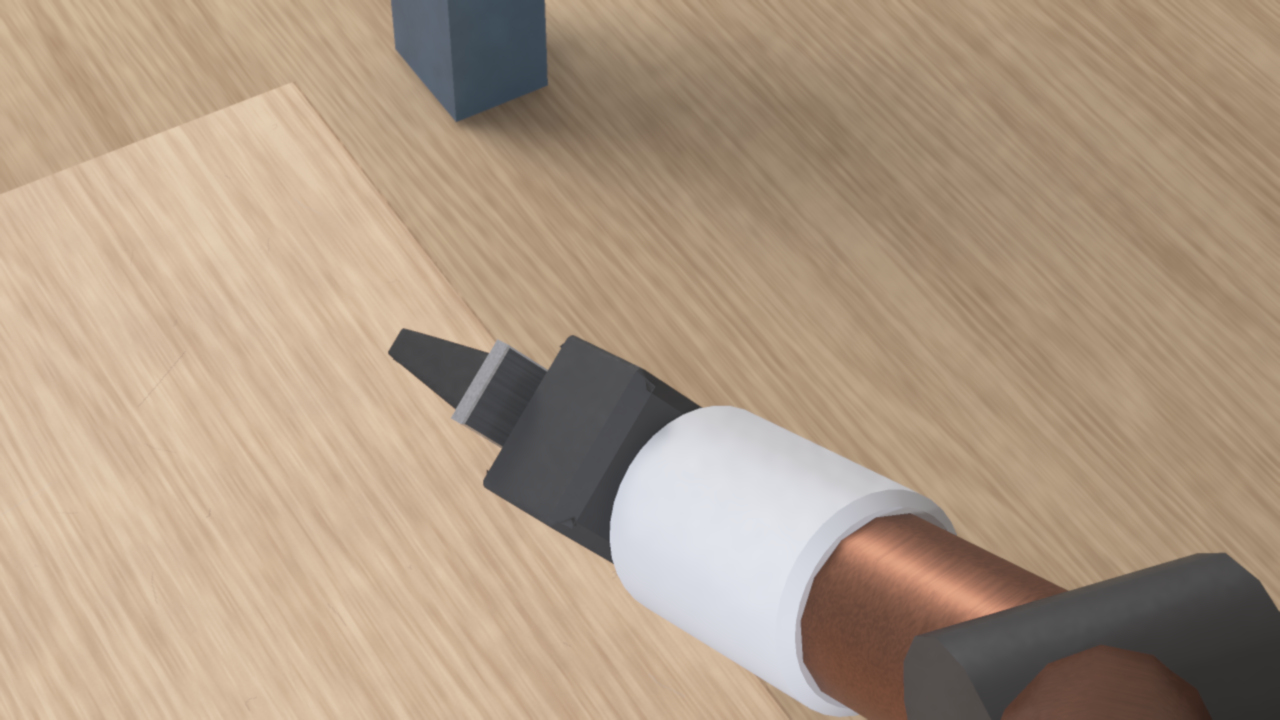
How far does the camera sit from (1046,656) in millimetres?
467

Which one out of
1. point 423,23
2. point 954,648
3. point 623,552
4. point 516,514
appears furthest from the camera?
point 423,23

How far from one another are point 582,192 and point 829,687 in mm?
1621

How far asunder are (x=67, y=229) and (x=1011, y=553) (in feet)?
3.33

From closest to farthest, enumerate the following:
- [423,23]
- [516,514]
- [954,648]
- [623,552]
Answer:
[954,648]
[623,552]
[516,514]
[423,23]

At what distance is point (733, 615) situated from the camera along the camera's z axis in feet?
1.78

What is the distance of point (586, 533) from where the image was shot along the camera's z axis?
58.3cm

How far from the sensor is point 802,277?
2.07m

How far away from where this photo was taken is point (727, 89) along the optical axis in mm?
2226

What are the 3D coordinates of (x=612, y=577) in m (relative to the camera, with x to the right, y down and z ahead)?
(-0.010, 0.079, 0.905)

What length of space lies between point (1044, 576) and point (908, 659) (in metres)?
1.39

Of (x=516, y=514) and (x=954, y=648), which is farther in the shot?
(x=516, y=514)

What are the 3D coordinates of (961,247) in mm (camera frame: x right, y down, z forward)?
(270, -94, 2093)

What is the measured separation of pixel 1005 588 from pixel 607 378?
12.6 cm

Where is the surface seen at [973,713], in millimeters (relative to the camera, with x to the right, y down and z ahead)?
(62, 66, 466)

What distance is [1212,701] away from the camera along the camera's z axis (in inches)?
18.28

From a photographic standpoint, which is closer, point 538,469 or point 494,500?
point 538,469

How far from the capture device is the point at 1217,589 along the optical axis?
0.48 m

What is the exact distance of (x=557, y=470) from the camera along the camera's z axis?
58.5 centimetres

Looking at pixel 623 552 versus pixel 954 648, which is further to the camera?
pixel 623 552

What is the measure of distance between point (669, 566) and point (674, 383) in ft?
4.68

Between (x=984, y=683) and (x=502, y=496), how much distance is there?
0.17m

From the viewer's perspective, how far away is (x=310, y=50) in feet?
7.42
